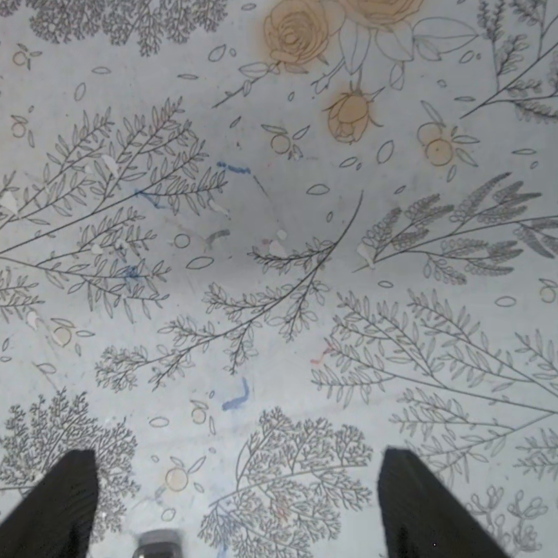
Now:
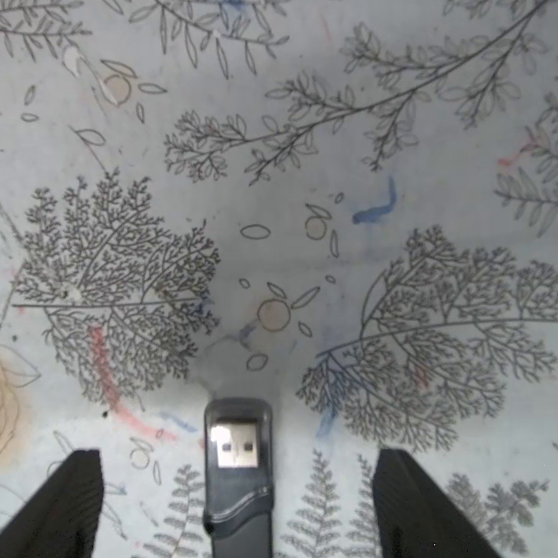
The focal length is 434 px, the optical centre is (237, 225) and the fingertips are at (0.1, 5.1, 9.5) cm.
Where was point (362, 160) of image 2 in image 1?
[224, 368]
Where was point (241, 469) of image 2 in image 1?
out of view
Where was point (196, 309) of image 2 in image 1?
[123, 480]
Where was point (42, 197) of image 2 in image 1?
[15, 411]
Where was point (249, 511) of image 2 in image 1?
out of view
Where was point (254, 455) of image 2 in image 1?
out of view
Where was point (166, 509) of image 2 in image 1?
out of view
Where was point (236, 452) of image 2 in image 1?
out of view
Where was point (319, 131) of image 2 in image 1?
[194, 351]
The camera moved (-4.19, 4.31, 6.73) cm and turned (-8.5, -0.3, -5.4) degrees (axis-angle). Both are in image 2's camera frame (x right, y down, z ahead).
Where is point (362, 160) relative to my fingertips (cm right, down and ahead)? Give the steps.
In image 1: (224, 368)
Lens distortion: small
Without the rotation = (224, 368) rotated by (8.5, 0.3, 5.4) degrees = (217, 298)
Shift in x = 217 - 362 = -145 px
Pixels from centre = 217 - 237 = -20 px
Depth = (focal length · move right - pixels from centre · move ahead) / shift = (434 · (-4.19) - (-20) · 6.73) / (-145) = (-1818.46 - (-134.6)) / (-145) = -1683.86 / (-145) = 11.6 cm
Right of the camera = (x - centre x) · depth / focal length = (362 - 237) · 11.6 / 434 = 3.3 cm
Down from the camera = (y - centre y) · depth / focal length = (160 - 225) · 11.6 / 434 = -1.7 cm
Offset = (right, down, depth) - fingertips = (3.3, -1.7, 11.6) - (0.1, 5.1, 9.5) = (3.2, -6.8, 2.1) cm
Between the fingers? no
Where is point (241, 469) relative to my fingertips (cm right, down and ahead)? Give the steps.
In image 1: out of view, so can't triangulate
Estimated depth ≈ 12.0 cm
Right of the camera ≈ 0.1 cm
Down from the camera ≈ 6.3 cm
Offset = (right, down, depth) - fingertips = (0.1, 6.3, 12.0) - (0.1, 5.1, 9.5) = (0.0, 1.2, 2.5) cm
Between the fingers? no
